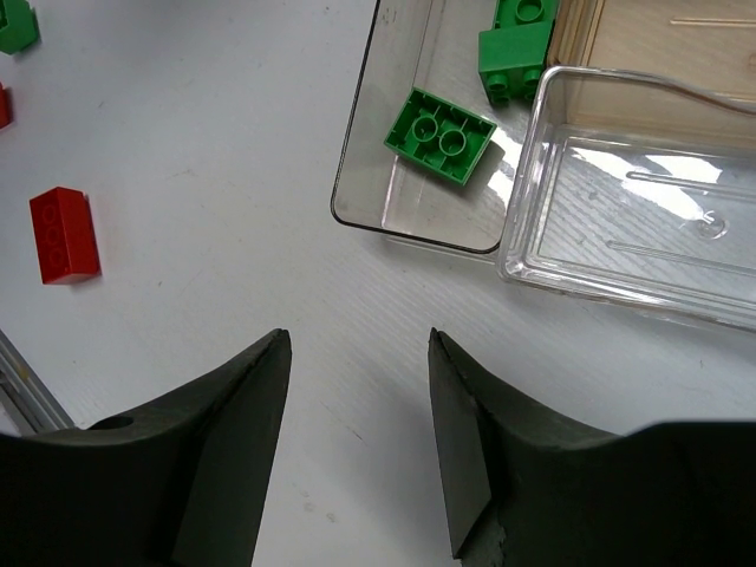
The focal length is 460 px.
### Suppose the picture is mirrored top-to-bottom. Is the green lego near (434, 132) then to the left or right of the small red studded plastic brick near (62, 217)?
right

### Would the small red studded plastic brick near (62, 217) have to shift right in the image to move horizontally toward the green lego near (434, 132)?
yes

